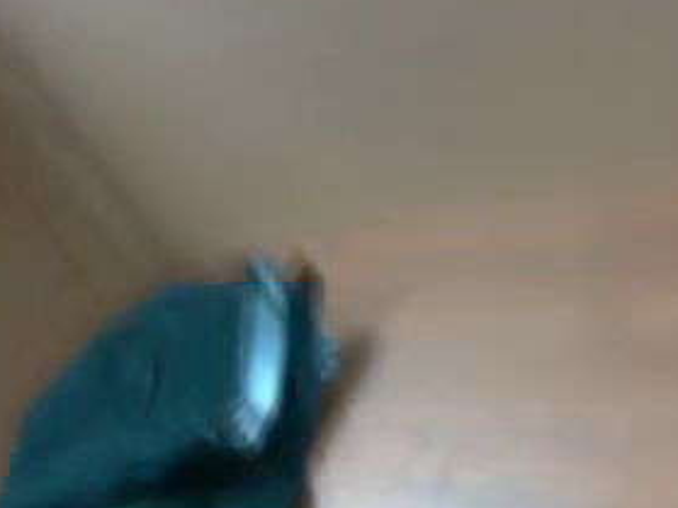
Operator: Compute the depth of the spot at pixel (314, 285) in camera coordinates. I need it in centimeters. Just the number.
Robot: 69.0
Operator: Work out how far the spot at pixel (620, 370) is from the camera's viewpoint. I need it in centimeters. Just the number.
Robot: 50.5
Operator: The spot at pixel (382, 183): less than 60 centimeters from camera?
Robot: No.
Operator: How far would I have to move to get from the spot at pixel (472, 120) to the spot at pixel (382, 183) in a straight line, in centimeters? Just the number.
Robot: 14.7
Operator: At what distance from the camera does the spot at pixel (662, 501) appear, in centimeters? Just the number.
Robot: 40.5
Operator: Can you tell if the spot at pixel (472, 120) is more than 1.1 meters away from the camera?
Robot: No.
